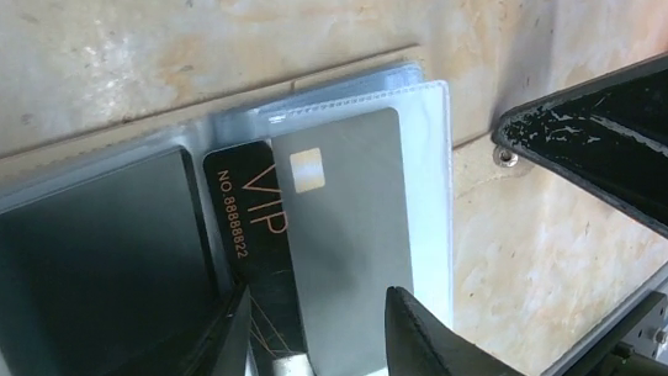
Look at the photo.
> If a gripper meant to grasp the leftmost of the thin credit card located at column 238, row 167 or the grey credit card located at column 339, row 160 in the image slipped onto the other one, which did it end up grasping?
The grey credit card.
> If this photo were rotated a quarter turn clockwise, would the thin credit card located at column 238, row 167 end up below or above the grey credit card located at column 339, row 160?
Above.
